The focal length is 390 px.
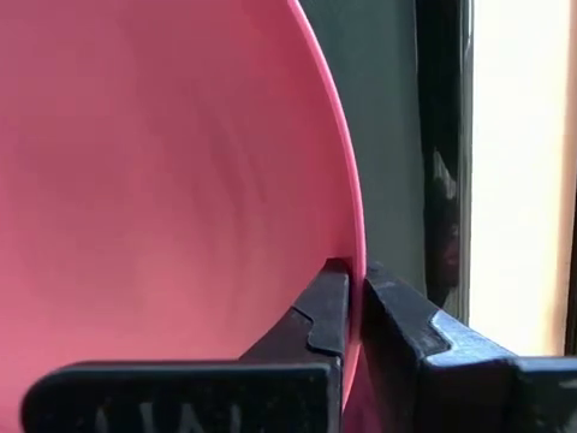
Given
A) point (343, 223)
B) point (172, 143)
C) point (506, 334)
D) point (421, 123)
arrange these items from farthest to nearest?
point (506, 334) → point (421, 123) → point (172, 143) → point (343, 223)

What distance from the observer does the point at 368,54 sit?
188 millimetres

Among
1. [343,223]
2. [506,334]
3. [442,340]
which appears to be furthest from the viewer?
[506,334]

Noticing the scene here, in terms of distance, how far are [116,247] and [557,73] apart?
258mm

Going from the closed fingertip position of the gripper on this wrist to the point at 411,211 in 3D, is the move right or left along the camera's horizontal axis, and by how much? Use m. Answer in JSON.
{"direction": "right", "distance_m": 0.051}

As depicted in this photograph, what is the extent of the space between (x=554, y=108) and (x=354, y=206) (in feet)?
0.704

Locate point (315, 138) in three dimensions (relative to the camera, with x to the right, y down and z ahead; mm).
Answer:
(8, -21, 106)

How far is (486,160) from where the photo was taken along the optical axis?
22.8cm

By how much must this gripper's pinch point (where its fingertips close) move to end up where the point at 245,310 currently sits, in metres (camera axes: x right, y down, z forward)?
(-0.035, 0.014, 0.028)

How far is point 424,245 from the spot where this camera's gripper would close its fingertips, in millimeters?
141

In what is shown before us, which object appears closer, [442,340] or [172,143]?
[442,340]

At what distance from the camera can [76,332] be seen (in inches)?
5.99

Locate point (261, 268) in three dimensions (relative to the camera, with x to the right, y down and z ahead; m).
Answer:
(-0.008, 0.017, 0.130)

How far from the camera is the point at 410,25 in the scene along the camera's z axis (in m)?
0.189

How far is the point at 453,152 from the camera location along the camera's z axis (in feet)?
0.710

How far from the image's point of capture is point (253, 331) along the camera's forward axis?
0.443 ft

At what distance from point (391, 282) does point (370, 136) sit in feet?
0.421

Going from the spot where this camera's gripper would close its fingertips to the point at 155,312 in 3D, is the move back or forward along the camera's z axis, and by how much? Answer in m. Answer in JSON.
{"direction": "forward", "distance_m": 0.040}

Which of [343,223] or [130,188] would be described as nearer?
[343,223]

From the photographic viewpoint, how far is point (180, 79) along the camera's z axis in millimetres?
121

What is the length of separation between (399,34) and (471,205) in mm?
111

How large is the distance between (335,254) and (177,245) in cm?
6.1

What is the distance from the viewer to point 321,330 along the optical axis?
66 mm

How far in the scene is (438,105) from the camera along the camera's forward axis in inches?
8.08

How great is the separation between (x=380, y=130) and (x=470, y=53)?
66mm

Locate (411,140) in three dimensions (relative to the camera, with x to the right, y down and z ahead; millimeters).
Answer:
(67, -42, 209)
